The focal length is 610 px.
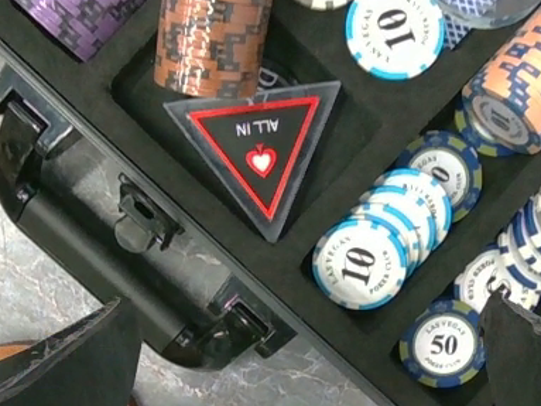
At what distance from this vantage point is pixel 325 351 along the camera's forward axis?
24.6cm

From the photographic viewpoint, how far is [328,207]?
24.7 centimetres

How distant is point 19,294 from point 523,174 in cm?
23.6

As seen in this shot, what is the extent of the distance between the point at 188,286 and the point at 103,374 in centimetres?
17.2

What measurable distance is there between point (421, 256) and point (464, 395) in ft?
0.205

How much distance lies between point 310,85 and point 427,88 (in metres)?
0.048

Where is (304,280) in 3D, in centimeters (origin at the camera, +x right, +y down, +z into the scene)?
(1.4, 3.2, 24.6)

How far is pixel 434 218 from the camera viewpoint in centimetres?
25.5

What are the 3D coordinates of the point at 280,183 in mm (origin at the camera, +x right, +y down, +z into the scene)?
(5, -8, 250)

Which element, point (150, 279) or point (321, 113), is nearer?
point (321, 113)

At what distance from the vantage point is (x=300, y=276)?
246 millimetres

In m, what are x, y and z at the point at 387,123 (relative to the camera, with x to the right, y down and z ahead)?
(0.048, -0.032, 0.247)

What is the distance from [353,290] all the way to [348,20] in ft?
0.362

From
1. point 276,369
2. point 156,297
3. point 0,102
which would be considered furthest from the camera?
point 276,369

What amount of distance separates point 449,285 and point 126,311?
16.2 cm

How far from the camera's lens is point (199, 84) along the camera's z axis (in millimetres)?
227

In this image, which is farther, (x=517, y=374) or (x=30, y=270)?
(x=30, y=270)

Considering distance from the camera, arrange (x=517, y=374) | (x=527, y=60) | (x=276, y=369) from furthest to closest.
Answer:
(x=276, y=369)
(x=527, y=60)
(x=517, y=374)

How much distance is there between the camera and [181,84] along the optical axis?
0.228 m

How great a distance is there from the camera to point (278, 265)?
0.806 feet

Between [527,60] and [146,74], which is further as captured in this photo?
[146,74]

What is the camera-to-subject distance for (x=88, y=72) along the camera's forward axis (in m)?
0.248

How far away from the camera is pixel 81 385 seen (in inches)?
4.47
